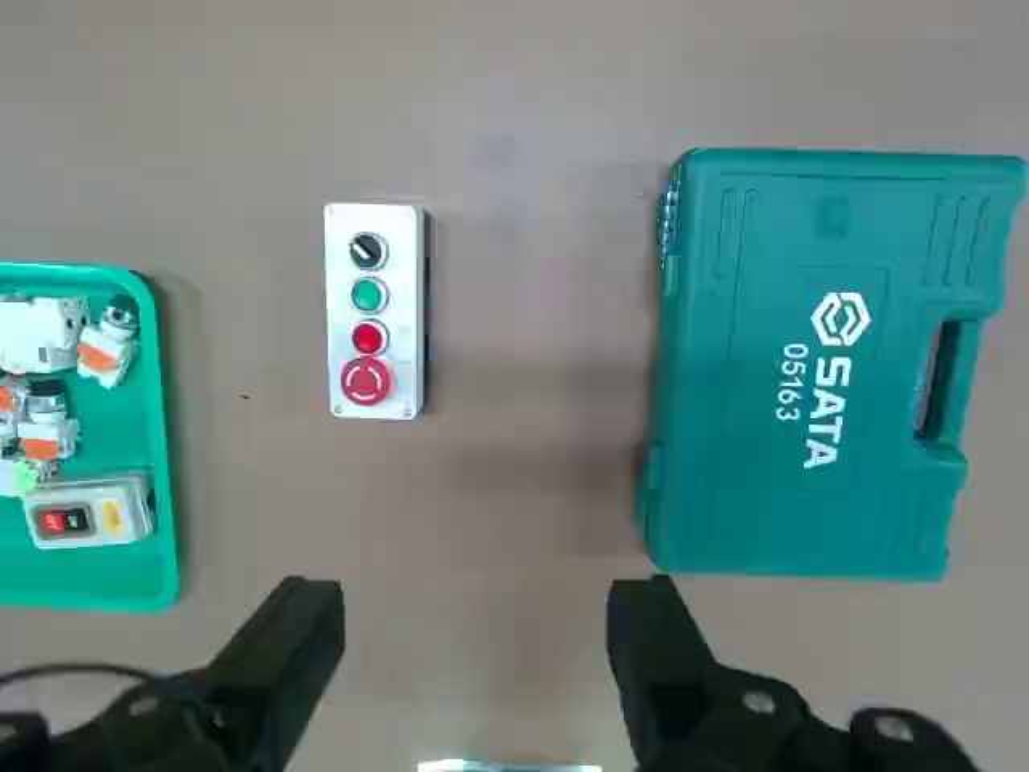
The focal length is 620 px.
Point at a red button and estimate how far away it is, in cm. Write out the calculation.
Position in the image: (365, 378)
Opposite edges: (343, 392), (388, 369)
Apparent size = sqrt((388 - 343)^2 + (392 - 369)^2) = 51 px
Real size: about 4.0 cm
Depth = focal length * real size / apparent size = 620 * 4.0 / 51 = 48.6 cm
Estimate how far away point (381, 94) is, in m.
0.516
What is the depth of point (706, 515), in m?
0.515
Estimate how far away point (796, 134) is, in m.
0.512
